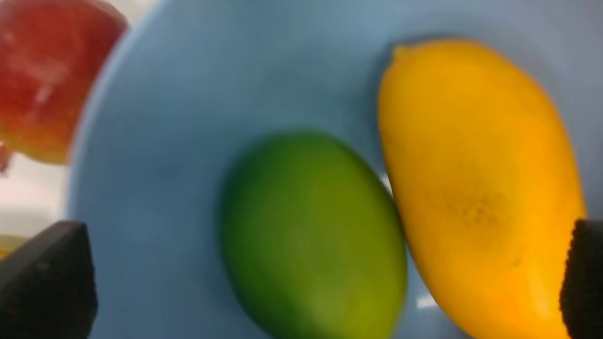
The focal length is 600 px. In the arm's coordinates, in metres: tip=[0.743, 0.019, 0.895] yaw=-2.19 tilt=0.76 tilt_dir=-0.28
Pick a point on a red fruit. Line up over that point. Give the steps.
Red fruit: at (61, 33)
Spot straight below the gripper: (423, 288)
Offset right in the image ≈ -0.121 m
Offset up in the image ≈ 0.093 m
Image right, in the arm's axes = (cos(yaw), sin(yaw)) = (cos(-2.19), sin(-2.19)) = (-0.580, -0.814)
Image up, in the arm's axes = (-sin(yaw), cos(yaw)) = (0.814, -0.580)
Move = offset right * image right + offset up * image up = -0.121 * (-0.580, -0.814) + 0.093 * (0.814, -0.580) = (0.146, 0.045) m
Target = tip + move = (0.743, 0.019) + (0.146, 0.045) = (0.889, 0.064) m
Distance to move = sqrt(0.146^2 + 0.045^2) = 0.153 m
Already lined up (within 0.02 m)? 0.153 >= 0.02, so no
